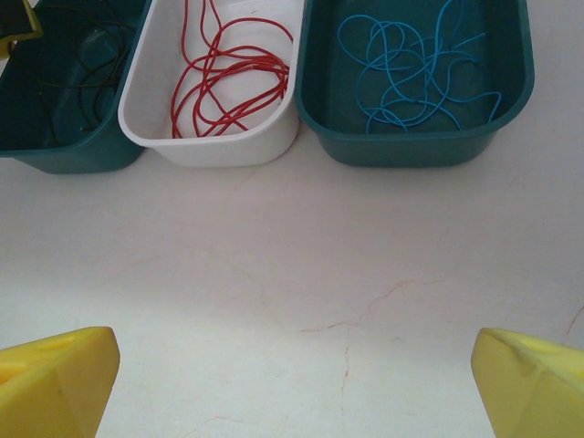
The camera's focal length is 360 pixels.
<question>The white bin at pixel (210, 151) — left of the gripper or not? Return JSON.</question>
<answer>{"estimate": true}</answer>
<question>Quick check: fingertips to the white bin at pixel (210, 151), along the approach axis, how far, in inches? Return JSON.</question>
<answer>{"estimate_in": 8.8}</answer>
